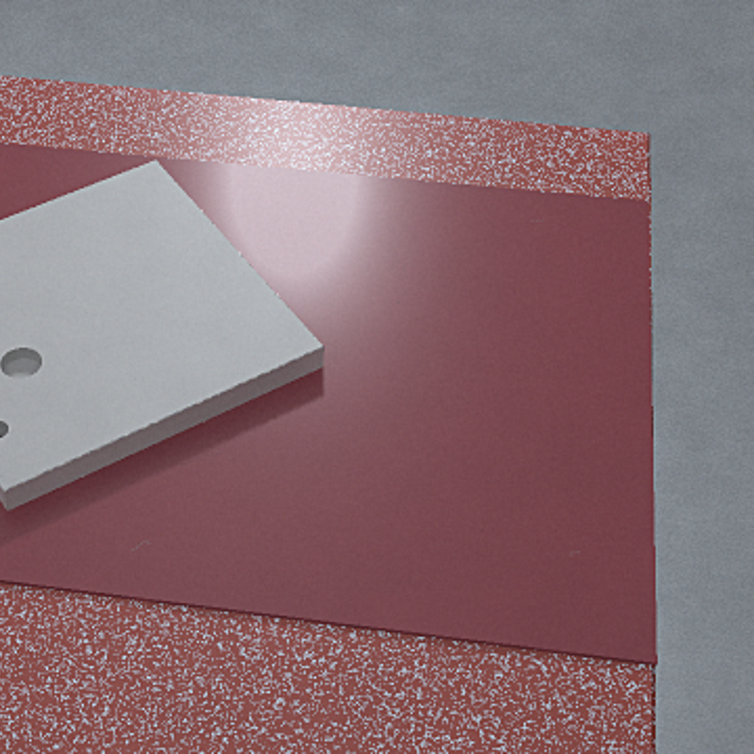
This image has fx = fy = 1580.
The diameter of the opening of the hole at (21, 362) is 2.0 cm.
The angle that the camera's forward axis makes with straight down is 43 deg.
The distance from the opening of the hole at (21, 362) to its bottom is 0.7 cm.
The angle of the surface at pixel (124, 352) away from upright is 90 deg.
